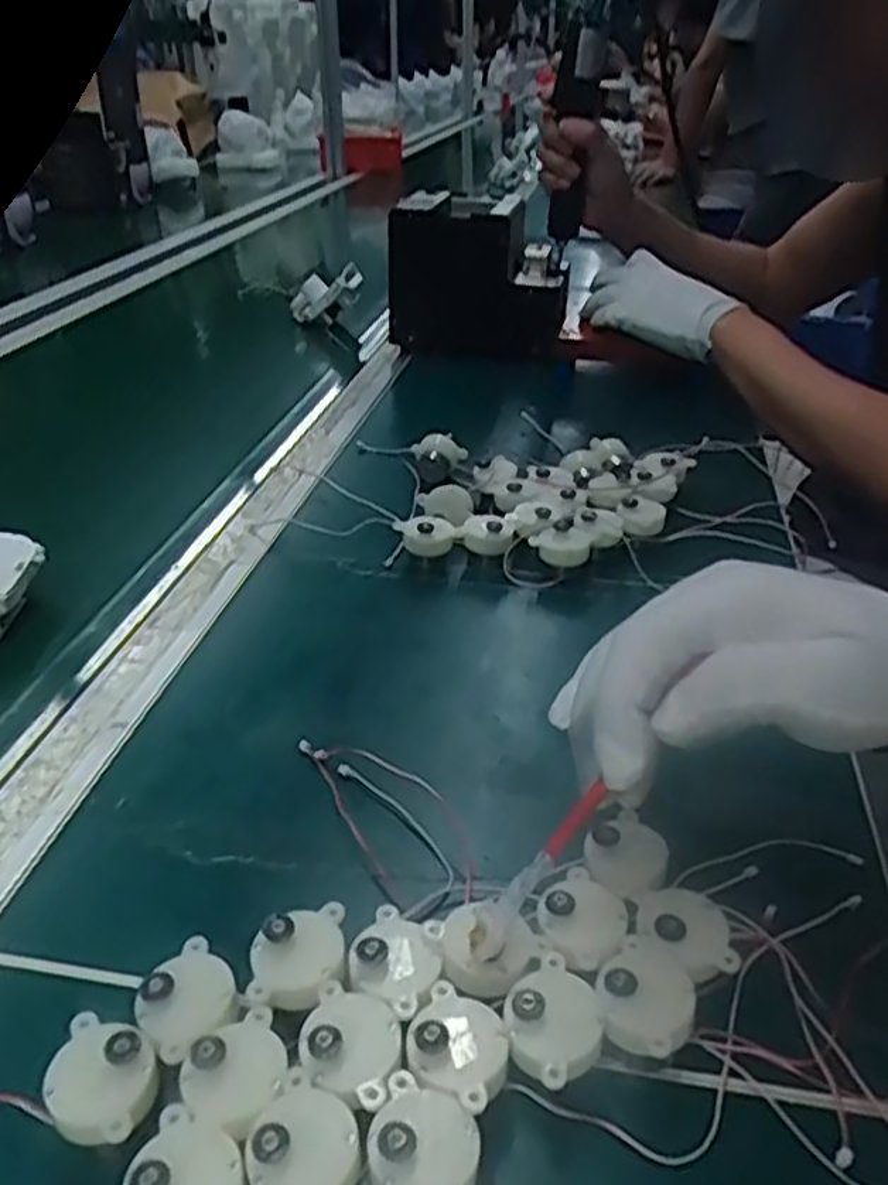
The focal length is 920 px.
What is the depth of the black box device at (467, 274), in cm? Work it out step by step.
Endpoints: (387, 274), (567, 274)
Actual span ≈ 18.9 cm
Span in the image = 567 − 387 = 180 px
Distance from the camera = focal length × actual span / span in the image = 920 × 18.9 / 180 = 96.6 cm
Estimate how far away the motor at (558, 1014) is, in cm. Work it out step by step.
Endpoints: (513, 985), (593, 1065)
Actual span ≈ 3.7 cm
Span in the image = √((593 − 513)² + (1065 − 985)²) = 113 px
Distance from the camera = focal length × actual span / span in the image = 920 × 3.7 / 113 = 30.1 cm
